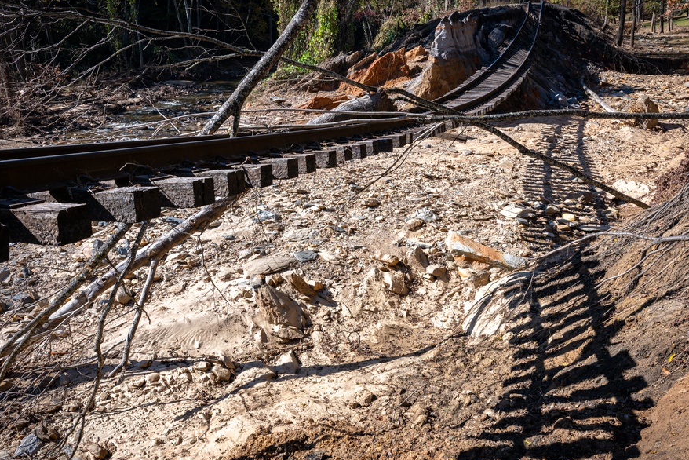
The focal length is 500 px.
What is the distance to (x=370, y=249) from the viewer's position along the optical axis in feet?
19.5

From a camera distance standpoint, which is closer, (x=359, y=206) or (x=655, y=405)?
(x=655, y=405)

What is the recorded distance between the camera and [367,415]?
382 cm

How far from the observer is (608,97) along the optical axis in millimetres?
13034

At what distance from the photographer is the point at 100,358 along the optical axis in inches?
119

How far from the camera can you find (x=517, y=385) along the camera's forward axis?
3773 mm

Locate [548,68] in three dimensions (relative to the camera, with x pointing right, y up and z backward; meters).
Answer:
(6.21, 4.93, -15.40)

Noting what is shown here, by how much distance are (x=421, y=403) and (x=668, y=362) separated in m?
1.65

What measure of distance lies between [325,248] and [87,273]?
3442mm

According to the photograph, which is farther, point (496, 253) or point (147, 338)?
point (496, 253)

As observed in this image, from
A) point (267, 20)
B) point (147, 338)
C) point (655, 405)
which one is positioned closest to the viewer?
point (655, 405)

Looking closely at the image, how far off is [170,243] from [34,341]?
1.16 m

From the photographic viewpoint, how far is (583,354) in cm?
362

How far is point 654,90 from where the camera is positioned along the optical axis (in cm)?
1264

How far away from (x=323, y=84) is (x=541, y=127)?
23.2 ft

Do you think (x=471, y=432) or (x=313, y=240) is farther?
(x=313, y=240)

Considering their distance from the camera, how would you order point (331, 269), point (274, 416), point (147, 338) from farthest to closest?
point (331, 269) → point (147, 338) → point (274, 416)

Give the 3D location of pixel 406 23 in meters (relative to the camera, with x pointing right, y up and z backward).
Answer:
(2.46, 8.16, -19.78)

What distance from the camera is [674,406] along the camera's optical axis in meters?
2.79

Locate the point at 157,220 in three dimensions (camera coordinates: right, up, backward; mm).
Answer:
(-2399, 117, -6417)

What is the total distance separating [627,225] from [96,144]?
457cm

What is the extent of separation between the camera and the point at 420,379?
4.12 metres

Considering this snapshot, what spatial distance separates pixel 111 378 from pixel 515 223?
4964 millimetres
